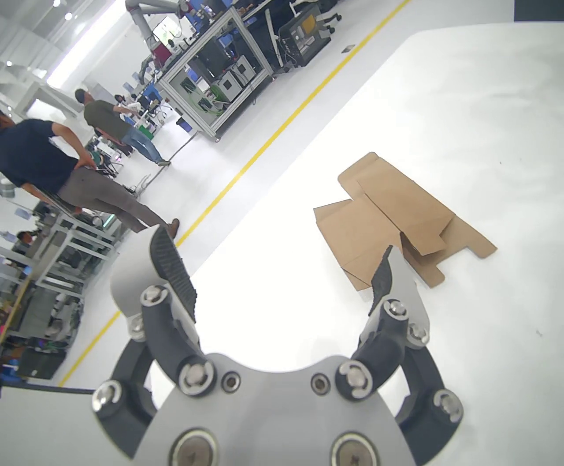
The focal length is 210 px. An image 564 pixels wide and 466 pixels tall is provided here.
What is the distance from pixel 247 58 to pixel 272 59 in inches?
12.56

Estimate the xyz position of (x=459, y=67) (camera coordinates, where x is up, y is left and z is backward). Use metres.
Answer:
(0.310, -0.339, -0.348)

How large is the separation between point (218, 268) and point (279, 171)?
1367 mm

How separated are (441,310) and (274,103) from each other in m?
2.683

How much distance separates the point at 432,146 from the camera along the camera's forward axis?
0.314 m

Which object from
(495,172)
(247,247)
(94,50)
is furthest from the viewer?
(94,50)

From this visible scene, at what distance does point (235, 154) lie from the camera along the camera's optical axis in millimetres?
2312

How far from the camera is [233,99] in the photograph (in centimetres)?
262.2

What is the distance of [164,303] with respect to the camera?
7.7 cm

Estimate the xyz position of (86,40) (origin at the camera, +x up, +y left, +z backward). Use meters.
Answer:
(4.408, 4.262, -4.162)

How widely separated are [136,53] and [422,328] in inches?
274.23

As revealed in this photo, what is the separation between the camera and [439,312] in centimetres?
21.6

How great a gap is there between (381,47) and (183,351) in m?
2.535

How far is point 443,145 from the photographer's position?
0.998 ft

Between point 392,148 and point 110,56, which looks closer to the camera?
point 392,148

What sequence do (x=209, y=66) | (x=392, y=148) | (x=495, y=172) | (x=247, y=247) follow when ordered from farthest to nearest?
1. (x=209, y=66)
2. (x=247, y=247)
3. (x=392, y=148)
4. (x=495, y=172)

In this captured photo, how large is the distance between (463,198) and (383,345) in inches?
11.33

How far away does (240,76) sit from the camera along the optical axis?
2.567m

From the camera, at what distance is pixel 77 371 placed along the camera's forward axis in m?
2.145

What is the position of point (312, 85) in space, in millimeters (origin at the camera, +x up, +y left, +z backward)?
(1514, -379, -2076)

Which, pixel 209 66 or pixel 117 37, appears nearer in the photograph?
pixel 209 66

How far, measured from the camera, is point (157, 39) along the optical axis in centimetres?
229.8
